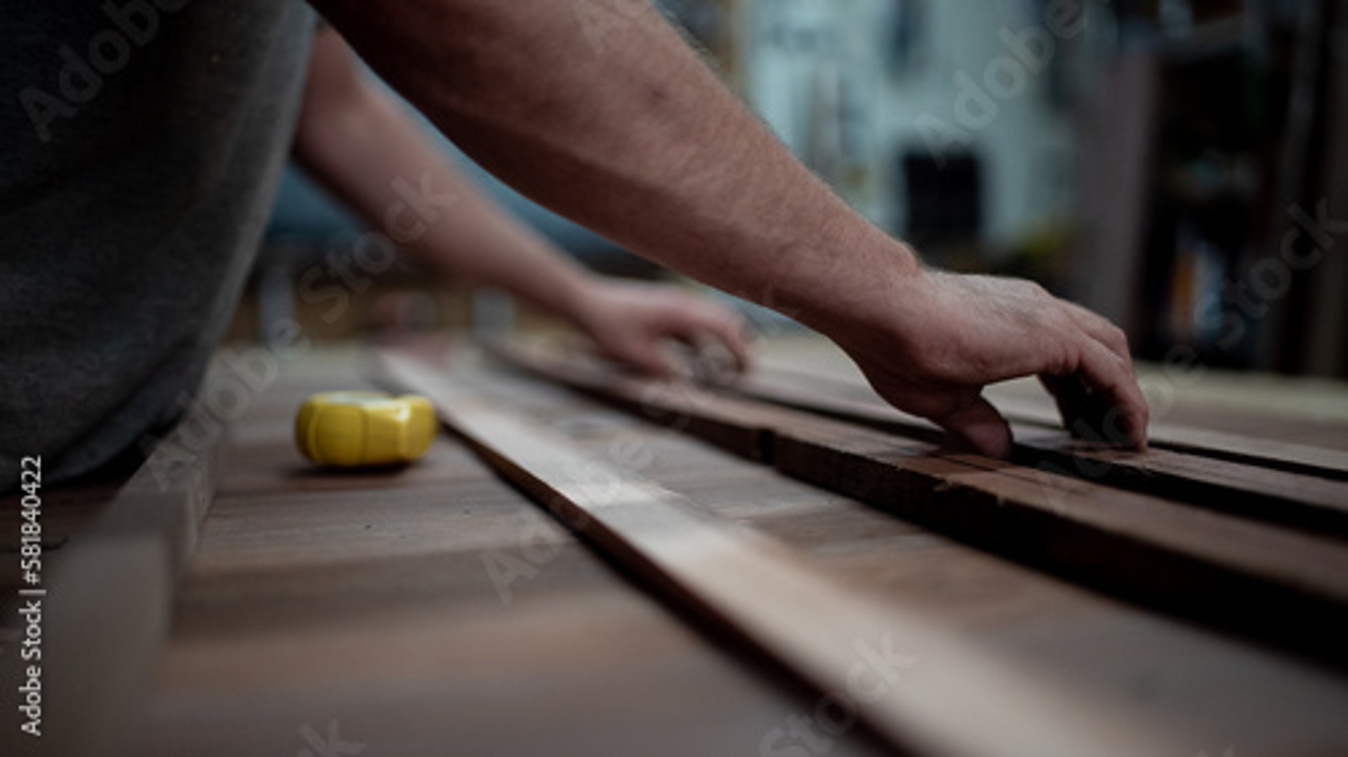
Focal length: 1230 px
Guess the length of the yellow tape measure at <365, 429>.
A. 7.5cm B. 12.3cm
A. 7.5cm
depth from camera for the yellow tape measure at <365, 429>
A. 65.5cm B. 38.3cm C. 111.8cm
A. 65.5cm
